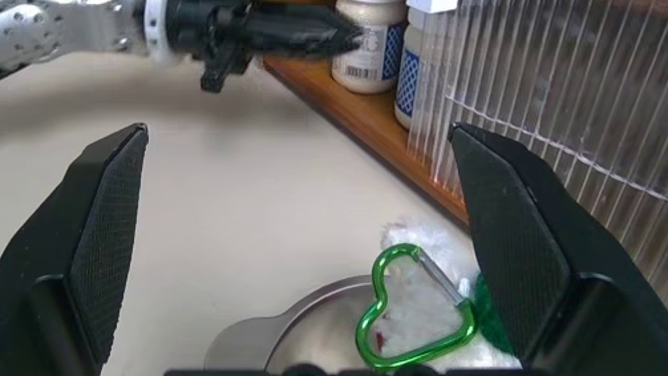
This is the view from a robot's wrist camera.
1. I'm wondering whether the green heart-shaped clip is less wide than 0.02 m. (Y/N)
N.
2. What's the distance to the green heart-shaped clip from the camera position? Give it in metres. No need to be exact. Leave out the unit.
0.17
